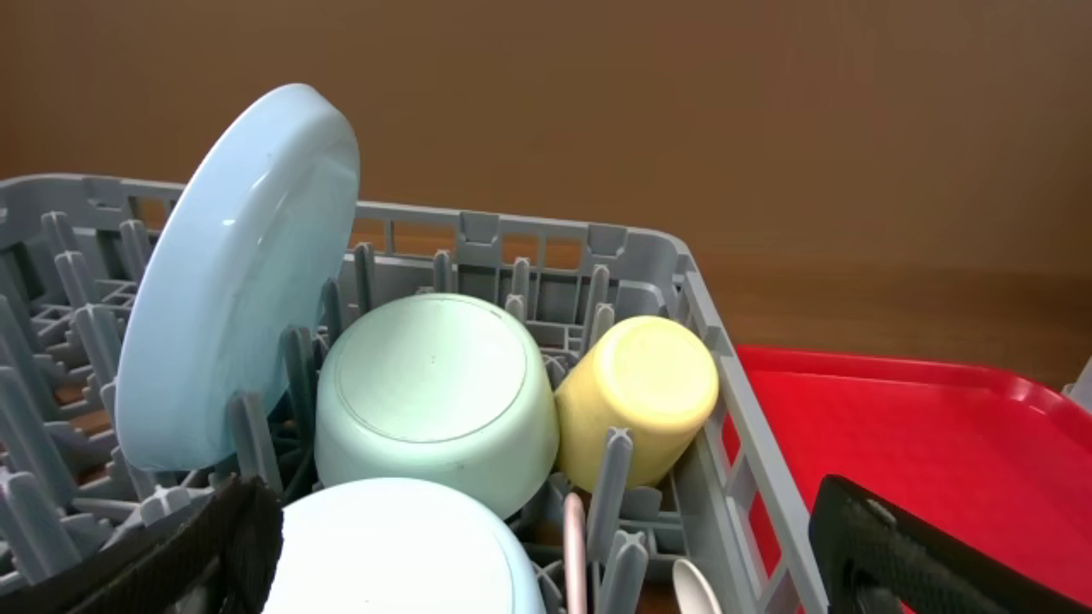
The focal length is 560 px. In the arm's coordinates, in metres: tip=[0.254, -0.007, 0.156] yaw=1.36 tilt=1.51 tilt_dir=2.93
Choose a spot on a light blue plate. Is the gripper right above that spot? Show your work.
Light blue plate: at (248, 254)
Going straight down, the gripper lands: below the picture
Error right in the picture ≈ -0.095 m
Error up in the picture ≈ 0.097 m
Picture right, in the arm's axes = (cos(yaw), sin(yaw)) = (cos(1.36), sin(1.36)) = (0.209, 0.978)
Picture up, in the arm's axes = (-sin(yaw), cos(yaw)) = (-0.978, 0.209)
Move = error right × picture right + error up × picture up = -0.095 × (0.209, 0.978) + 0.097 × (-0.978, 0.209) = (-0.115, -0.073) m
Target = tip + move = (0.254, -0.007) + (-0.115, -0.073) = (0.139, -0.080) m
Length of the move = √((-0.115)² + (-0.073)²) = 0.136 m
Lined up (within 0.02 m)? 0.136 ≥ 0.02, so no
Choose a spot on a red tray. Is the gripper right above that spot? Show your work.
Red tray: at (964, 442)
Going straight down, the gripper lands: below the picture
Error right in the picture ≈ 0.302 m
Error up in the picture ≈ 0.217 m
Picture right, in the arm's axes = (cos(yaw), sin(yaw)) = (cos(1.36), sin(1.36)) = (0.209, 0.978)
Picture up, in the arm's axes = (-sin(yaw), cos(yaw)) = (-0.978, 0.209)
Move = error right × picture right + error up × picture up = 0.302 × (0.209, 0.978) + 0.217 × (-0.978, 0.209) = (-0.149, 0.341) m
Target = tip + move = (0.254, -0.007) + (-0.149, 0.341) = (0.105, 0.334) m
Length of the move = √((-0.149)² + 0.341²) = 0.372 m
Lined up (within 0.02 m)? 0.372 ≥ 0.02, so no
